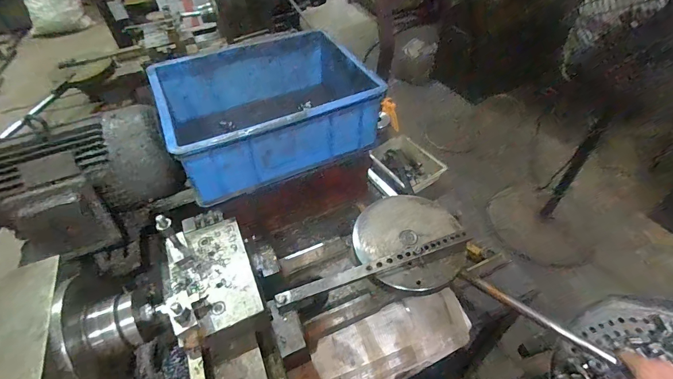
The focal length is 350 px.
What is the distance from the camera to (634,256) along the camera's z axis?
1407 mm

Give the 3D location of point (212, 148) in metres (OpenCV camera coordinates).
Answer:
(-0.212, -0.070, 0.593)

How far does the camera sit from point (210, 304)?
48.0 centimetres

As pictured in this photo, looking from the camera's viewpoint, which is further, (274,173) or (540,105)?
(540,105)

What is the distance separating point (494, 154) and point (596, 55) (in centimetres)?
65.9

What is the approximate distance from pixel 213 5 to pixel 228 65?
0.502 meters

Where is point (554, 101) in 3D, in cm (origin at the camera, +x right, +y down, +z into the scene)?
(93.8, -37.8, 148.3)

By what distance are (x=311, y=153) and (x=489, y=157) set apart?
1391 mm

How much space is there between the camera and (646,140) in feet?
4.577

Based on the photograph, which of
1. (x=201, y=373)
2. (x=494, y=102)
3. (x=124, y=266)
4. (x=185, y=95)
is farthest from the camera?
(x=494, y=102)

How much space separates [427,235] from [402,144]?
41.3cm

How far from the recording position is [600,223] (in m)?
1.572

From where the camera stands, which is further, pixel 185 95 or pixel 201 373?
pixel 185 95

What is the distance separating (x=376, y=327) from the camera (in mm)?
604

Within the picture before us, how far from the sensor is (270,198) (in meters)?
0.791

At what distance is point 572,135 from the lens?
4.822 ft

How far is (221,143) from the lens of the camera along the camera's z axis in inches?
23.49

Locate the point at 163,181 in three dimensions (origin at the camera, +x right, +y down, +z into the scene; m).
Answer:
(-0.350, -0.016, 0.701)

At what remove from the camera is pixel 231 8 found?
1161mm

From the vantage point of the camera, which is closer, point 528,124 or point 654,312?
point 654,312

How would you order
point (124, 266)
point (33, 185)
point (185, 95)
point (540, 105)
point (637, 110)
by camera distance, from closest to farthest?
point (33, 185)
point (124, 266)
point (185, 95)
point (637, 110)
point (540, 105)

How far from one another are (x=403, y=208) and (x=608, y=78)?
1.051 meters

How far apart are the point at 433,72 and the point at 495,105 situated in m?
0.409
